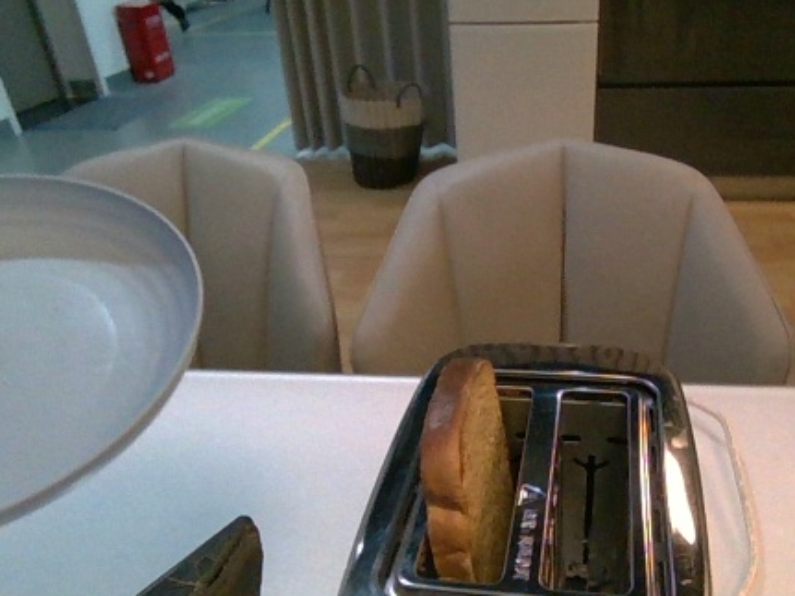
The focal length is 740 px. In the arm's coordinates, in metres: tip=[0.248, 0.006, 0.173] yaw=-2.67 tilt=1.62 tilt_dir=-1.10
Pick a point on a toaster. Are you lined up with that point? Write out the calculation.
Toaster: pixel (532, 580)
Going straight down, the gripper lands: below the picture
Gap right in the picture ≈ -0.001 m
Gap up in the picture ≈ 0.157 m
Picture right, in the arm's axes = (cos(yaw), sin(yaw)) = (cos(-2.67), sin(-2.67)) = (-0.891, -0.454)
Picture up, in the arm's axes = (-sin(yaw), cos(yaw)) = (0.454, -0.891)
Move = gap right × picture right + gap up × picture up = -0.001 × (-0.891, -0.454) + 0.157 × (0.454, -0.891) = (0.072, -0.139) m
Target = tip + move = (0.248, 0.006) + (0.072, -0.139) = (0.320, -0.133) m
Distance to move = √(0.072² + (-0.139)²) = 0.157 m
Lined up (within 0.02 m)? 0.157 ≥ 0.02, so no
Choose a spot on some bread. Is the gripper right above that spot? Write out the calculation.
Bread: pixel (463, 467)
Going straight down, the gripper lands: below the picture
Gap right in the picture ≈ -0.029 m
Gap up in the picture ≈ 0.198 m
Picture right, in the arm's axes = (cos(yaw), sin(yaw)) = (cos(-2.67), sin(-2.67)) = (-0.891, -0.454)
Picture up, in the arm's axes = (-sin(yaw), cos(yaw)) = (0.454, -0.891)
Move = gap right × picture right + gap up × picture up = -0.029 × (-0.891, -0.454) + 0.198 × (0.454, -0.891) = (0.116, -0.163) m
Target = tip + move = (0.248, 0.006) + (0.116, -0.163) = (0.364, -0.157) m
Distance to move = √(0.116² + (-0.163)²) = 0.200 m
Lined up (within 0.02 m)? 0.200 ≥ 0.02, so no
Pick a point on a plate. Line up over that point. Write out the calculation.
Plate: pixel (21, 347)
Going straight down, the gripper lands: below the picture
Gap right in the picture ≈ -0.219 m
Gap up in the picture ≈ 0.208 m
Picture right, in the arm's axes = (cos(yaw), sin(yaw)) = (cos(-2.67), sin(-2.67)) = (-0.891, -0.454)
Picture up, in the arm's axes = (-sin(yaw), cos(yaw)) = (0.454, -0.891)
Move = gap right × picture right + gap up × picture up = -0.219 × (-0.891, -0.454) + 0.208 × (0.454, -0.891) = (0.290, -0.086) m
Target = tip + move = (0.248, 0.006) + (0.290, -0.086) = (0.538, -0.080) m
Distance to move = √(0.290² + (-0.086)²) = 0.302 m
Lined up before moving (within 0.02 m)? 0.302 ≥ 0.02, so no
